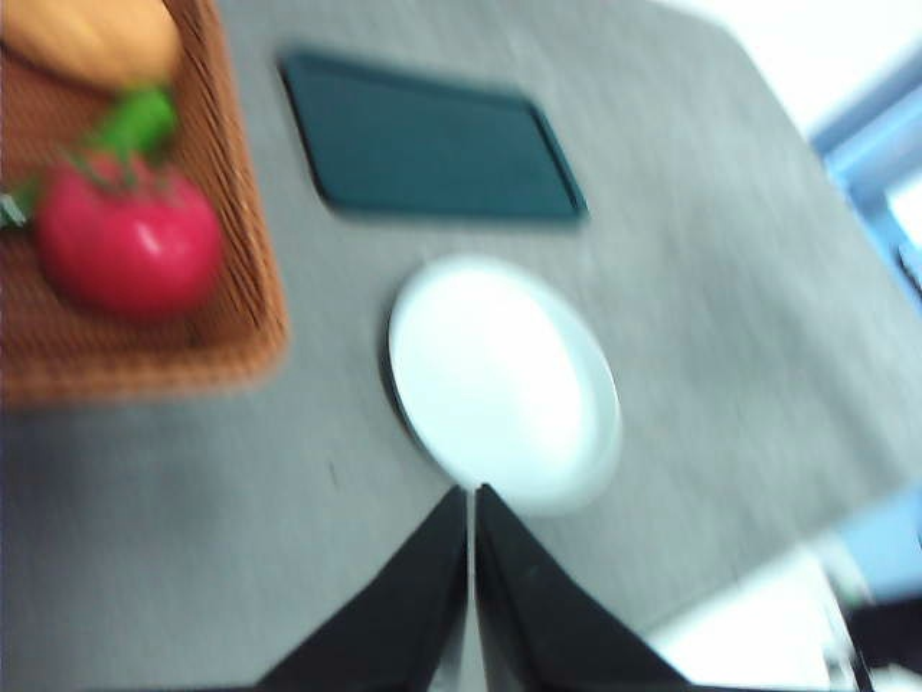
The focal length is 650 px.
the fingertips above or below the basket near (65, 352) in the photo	below
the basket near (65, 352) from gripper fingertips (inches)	11
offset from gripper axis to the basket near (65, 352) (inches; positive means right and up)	[-8, -2]
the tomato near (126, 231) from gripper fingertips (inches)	9
